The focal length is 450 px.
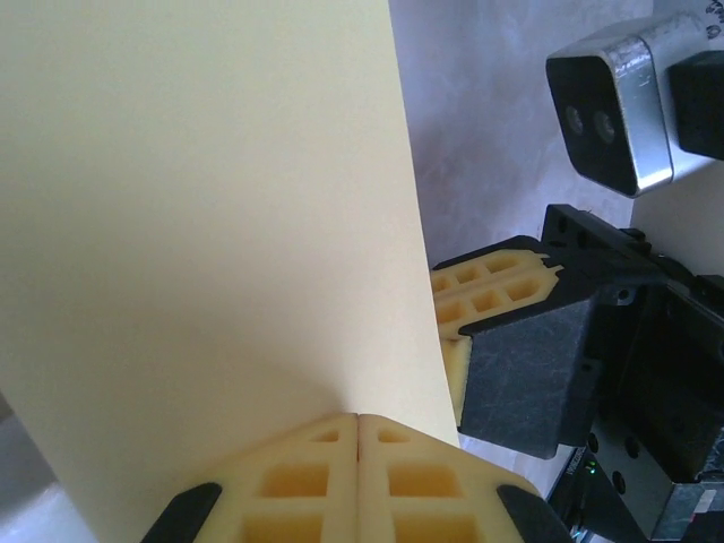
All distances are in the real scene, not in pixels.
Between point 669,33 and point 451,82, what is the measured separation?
0.086 meters

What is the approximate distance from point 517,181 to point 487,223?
4.0cm

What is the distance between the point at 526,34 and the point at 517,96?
3.2 centimetres

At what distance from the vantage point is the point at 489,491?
6.2 centimetres

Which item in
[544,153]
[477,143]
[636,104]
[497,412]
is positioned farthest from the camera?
[544,153]

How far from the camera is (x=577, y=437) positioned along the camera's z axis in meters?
0.143

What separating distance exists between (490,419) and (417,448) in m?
0.067

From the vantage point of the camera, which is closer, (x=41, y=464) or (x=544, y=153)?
(x=41, y=464)

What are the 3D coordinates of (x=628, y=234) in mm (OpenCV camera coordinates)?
(96, -14, 155)

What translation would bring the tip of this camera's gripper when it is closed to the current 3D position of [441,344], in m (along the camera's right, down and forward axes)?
(0.024, -0.015, 0.032)

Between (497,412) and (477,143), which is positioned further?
(477,143)

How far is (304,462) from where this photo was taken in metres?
0.072

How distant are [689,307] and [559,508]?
13.53 inches

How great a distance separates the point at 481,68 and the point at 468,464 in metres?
0.178

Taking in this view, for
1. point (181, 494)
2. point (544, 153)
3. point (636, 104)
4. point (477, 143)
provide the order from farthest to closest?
point (544, 153) > point (477, 143) > point (636, 104) > point (181, 494)

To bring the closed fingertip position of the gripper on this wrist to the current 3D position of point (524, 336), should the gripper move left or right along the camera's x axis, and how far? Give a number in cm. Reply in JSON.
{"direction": "right", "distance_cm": 4.6}

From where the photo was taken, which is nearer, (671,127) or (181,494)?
(181,494)

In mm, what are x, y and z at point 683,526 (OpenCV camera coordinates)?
(90, 69, 121)

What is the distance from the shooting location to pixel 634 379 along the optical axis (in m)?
0.133

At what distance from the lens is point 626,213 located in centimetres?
45.8

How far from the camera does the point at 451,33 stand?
0.174m

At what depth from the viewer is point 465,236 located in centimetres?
20.3

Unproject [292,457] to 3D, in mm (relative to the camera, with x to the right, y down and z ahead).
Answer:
(-10, 30, 72)

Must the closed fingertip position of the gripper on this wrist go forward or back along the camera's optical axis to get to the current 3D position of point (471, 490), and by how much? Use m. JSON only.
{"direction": "back", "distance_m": 0.031}

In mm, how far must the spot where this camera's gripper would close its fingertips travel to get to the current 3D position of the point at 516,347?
55

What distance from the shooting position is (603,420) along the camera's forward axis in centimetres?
14.3

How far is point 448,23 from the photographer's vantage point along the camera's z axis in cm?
17.2
